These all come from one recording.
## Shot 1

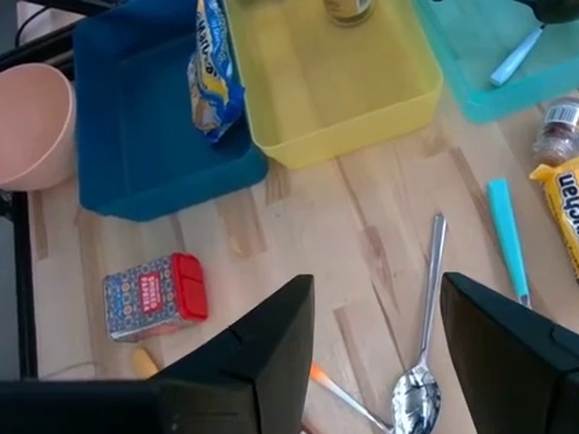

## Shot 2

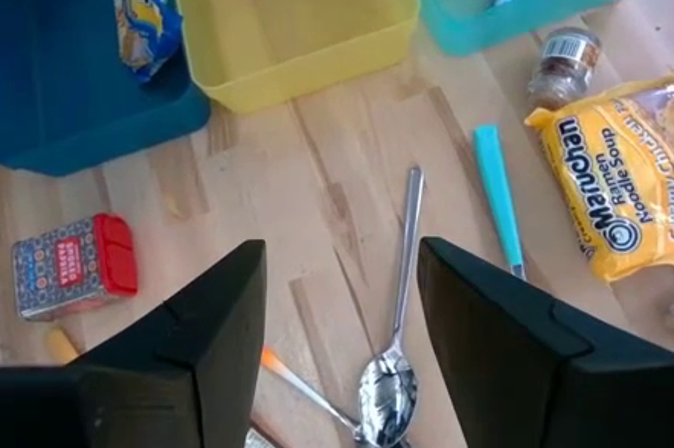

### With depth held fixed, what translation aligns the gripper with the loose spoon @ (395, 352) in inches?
Move the gripper 2 inches right and 7 inches down.

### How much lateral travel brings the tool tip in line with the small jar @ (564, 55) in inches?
7 inches right.

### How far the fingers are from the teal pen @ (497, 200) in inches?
About 12 inches straight-line.

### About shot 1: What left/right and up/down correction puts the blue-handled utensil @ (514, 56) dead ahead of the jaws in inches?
Roughly 7 inches right and 3 inches up.

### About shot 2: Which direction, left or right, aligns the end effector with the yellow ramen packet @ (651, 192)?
Looks like right.

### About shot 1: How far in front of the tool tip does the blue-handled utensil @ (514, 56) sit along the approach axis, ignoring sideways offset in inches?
Roughly 15 inches ahead of the tips.

